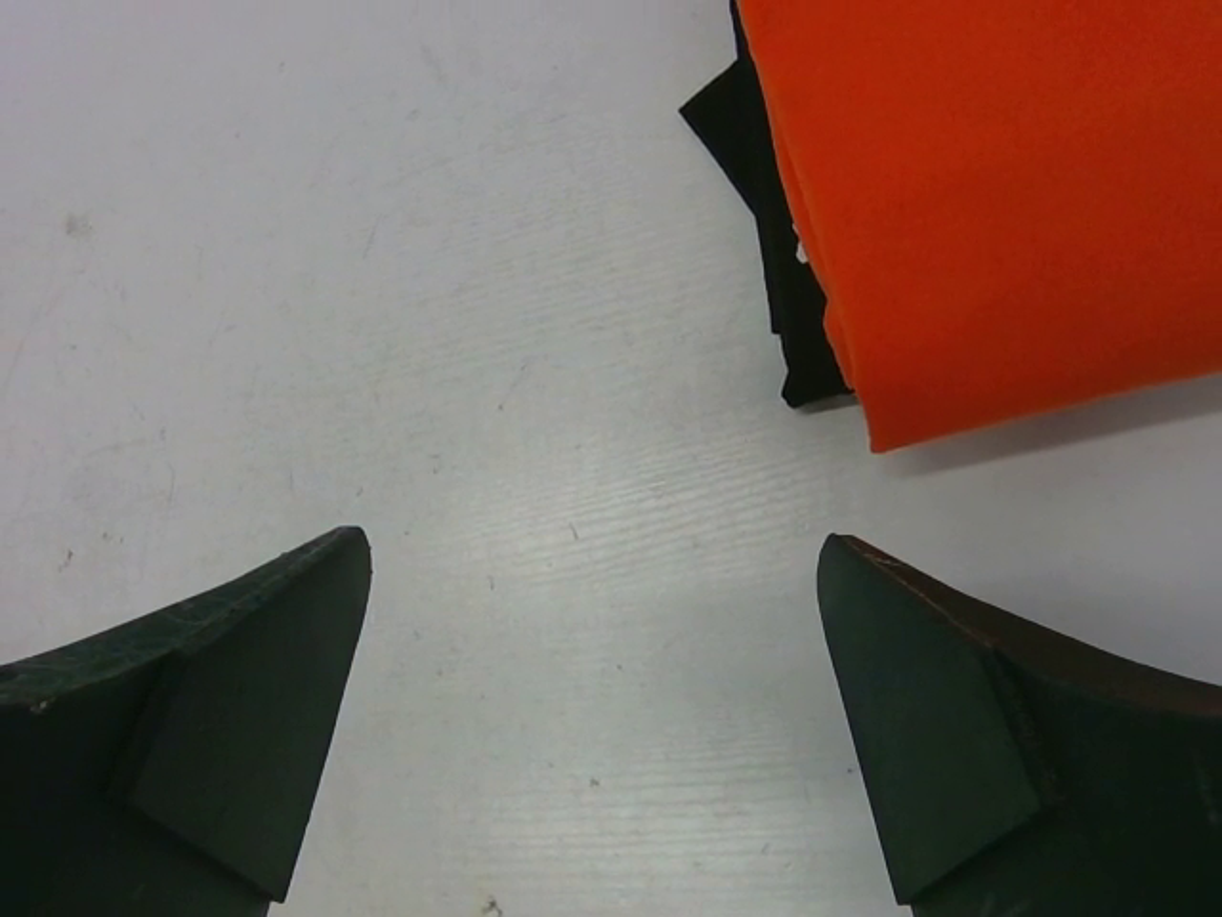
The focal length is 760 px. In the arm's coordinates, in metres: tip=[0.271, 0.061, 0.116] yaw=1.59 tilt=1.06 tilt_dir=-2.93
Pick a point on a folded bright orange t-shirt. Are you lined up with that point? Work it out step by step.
Folded bright orange t-shirt: at (993, 191)
Spot straight below the gripper: (709, 562)
Offset right in the picture ≈ 0.090 m
Offset up in the picture ≈ 0.097 m
Picture right, in the arm's axes = (cos(yaw), sin(yaw)) = (cos(1.59), sin(1.59)) = (-0.019, 1.000)
Picture up, in the arm's axes = (-sin(yaw), cos(yaw)) = (-1.000, -0.019)
Move = offset right × picture right + offset up × picture up = 0.090 × (-0.019, 1.000) + 0.097 × (-1.000, -0.019) = (-0.099, 0.088) m
Target = tip + move = (0.271, 0.061) + (-0.099, 0.088) = (0.172, 0.149) m
Length of the move = √((-0.099)² + 0.088²) = 0.132 m
Lined up (within 0.02 m)? 0.132 ≥ 0.02, so no
